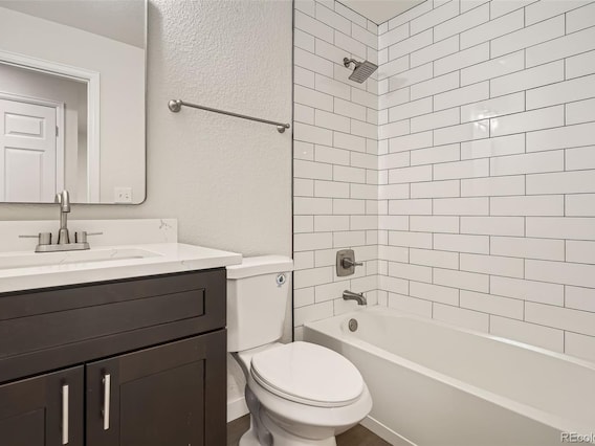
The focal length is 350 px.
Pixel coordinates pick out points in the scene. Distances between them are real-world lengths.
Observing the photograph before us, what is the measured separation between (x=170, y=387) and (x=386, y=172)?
1.93 meters

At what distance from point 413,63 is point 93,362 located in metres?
2.33

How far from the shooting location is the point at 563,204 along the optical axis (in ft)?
5.46

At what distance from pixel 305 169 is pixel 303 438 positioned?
1.34 meters

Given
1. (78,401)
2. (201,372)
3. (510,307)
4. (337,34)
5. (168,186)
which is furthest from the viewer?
(337,34)

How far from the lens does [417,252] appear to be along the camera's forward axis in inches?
88.4

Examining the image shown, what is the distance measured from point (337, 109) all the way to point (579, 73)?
1192mm

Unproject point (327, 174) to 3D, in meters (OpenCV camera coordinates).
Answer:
(0.18, -0.30, 2.14)

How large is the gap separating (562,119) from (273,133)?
1402 mm

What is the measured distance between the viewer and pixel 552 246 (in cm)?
170

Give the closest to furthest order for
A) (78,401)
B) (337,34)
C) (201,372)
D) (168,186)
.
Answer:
(78,401)
(201,372)
(168,186)
(337,34)

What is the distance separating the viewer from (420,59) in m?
2.22

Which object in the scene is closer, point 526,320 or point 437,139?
point 526,320

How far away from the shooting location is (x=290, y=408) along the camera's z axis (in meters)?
1.17

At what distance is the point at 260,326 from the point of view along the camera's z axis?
149cm

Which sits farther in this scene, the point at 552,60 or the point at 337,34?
the point at 337,34

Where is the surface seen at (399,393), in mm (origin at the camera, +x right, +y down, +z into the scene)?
(461, 769, 1578)

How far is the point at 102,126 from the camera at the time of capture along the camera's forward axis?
4.48 feet

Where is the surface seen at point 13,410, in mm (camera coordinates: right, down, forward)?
(-637, 420, 770)

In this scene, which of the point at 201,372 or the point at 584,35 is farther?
the point at 584,35

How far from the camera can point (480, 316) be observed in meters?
1.96

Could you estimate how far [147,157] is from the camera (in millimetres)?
1470

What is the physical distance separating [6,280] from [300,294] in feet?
4.81
